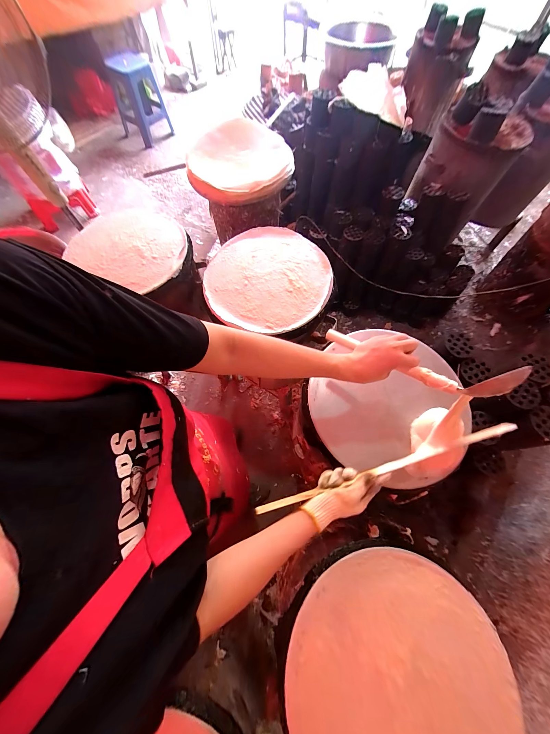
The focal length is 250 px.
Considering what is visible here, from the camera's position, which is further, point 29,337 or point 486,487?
point 486,487

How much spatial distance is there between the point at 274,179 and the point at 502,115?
1.069 metres

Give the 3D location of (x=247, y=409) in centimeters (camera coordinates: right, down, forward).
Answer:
(-16.1, 24.7, 146.9)

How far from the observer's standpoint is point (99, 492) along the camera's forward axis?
207 mm

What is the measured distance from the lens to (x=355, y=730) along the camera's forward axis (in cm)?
40.0

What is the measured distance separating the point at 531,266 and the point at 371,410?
155.1 centimetres

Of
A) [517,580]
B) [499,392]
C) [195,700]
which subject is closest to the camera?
[499,392]

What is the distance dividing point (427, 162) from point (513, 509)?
5.589ft

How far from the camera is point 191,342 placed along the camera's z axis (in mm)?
293

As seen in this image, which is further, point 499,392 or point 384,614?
point 384,614

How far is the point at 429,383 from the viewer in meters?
0.427

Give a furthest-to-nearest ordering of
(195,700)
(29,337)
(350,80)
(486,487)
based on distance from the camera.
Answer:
(486,487) > (350,80) > (195,700) > (29,337)

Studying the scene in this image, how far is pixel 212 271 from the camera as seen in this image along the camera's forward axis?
76.0 centimetres

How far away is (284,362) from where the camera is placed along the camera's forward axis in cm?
40.6

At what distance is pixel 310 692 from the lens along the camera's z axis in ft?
1.347

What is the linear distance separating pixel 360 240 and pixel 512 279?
0.949 m

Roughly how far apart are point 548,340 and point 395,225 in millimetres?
1353

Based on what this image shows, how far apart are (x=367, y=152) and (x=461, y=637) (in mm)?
1636

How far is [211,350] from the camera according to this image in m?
0.341

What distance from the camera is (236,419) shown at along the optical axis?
1470 mm

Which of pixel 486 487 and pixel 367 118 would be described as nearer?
pixel 367 118

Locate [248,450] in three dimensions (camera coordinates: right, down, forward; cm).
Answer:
(-15.3, 47.3, 142.9)

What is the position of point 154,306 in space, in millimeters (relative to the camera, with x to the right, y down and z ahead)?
(-130, -66, 272)
